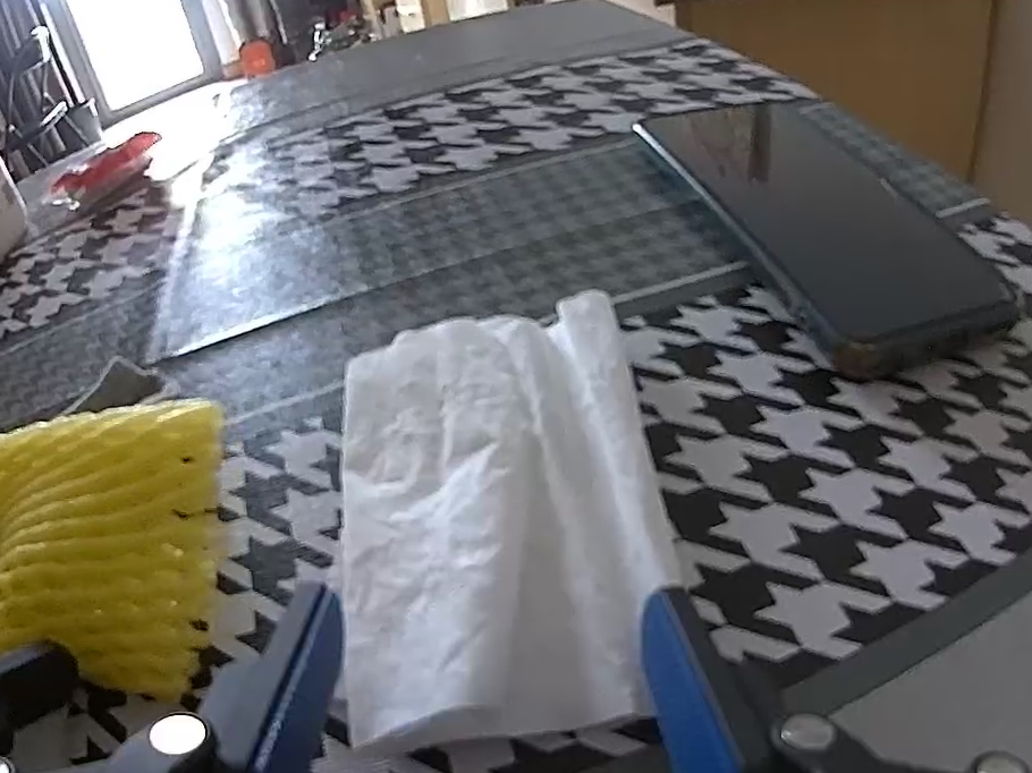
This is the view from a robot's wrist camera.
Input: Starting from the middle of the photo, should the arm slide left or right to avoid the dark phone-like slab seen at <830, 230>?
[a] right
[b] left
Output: b
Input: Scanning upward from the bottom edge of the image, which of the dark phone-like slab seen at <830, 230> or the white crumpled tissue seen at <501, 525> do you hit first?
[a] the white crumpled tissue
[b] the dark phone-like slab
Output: a
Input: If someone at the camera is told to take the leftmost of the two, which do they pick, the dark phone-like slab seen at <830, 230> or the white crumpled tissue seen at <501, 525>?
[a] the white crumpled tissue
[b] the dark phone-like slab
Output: a
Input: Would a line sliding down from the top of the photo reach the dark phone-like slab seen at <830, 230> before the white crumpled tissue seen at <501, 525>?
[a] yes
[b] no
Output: a
